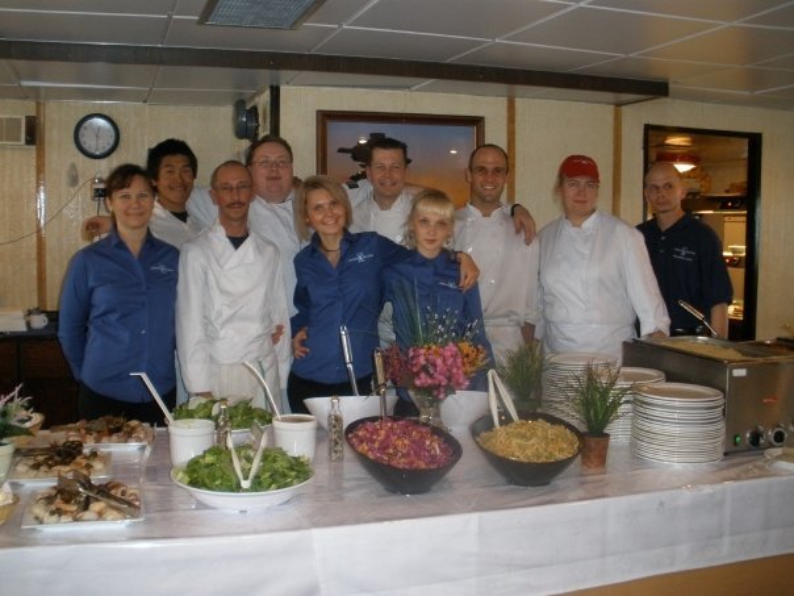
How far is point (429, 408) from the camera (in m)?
2.11
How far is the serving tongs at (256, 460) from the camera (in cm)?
173.3
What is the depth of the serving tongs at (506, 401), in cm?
207.6
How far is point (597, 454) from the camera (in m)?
2.04
